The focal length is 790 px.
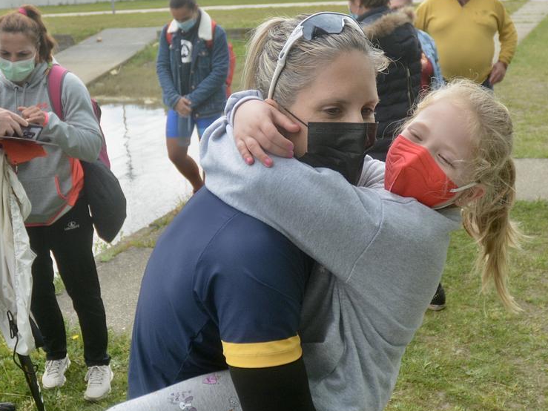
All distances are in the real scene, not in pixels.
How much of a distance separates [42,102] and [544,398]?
277 centimetres

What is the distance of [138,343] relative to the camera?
1.72m

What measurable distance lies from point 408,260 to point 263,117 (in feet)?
1.31

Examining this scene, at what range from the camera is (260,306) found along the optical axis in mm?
1428

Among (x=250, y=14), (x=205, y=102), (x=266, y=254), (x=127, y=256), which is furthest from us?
(x=250, y=14)

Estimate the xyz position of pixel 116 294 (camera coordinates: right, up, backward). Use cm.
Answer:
(-103, -58, -515)

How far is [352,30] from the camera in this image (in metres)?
1.65

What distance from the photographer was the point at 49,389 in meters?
4.09

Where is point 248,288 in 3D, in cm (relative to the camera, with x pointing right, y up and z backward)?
(-5, -15, -142)

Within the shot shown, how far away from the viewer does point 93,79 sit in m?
14.1

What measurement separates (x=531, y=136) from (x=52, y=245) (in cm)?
619

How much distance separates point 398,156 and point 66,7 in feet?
109

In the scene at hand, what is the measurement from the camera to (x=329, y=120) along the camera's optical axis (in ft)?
5.24

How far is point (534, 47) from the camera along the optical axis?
1490cm

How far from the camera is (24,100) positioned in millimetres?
3811

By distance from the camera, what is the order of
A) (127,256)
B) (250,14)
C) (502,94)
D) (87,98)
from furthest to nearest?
(250,14) > (502,94) > (127,256) > (87,98)

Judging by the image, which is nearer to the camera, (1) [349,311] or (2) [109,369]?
(1) [349,311]

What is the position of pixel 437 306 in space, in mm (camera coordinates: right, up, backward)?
(976, -599, -4760)

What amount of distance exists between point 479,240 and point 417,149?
0.45m

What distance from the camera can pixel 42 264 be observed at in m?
3.97

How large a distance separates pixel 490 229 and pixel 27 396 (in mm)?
2792

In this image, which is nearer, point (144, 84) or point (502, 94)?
point (502, 94)

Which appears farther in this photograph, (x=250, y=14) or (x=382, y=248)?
(x=250, y=14)
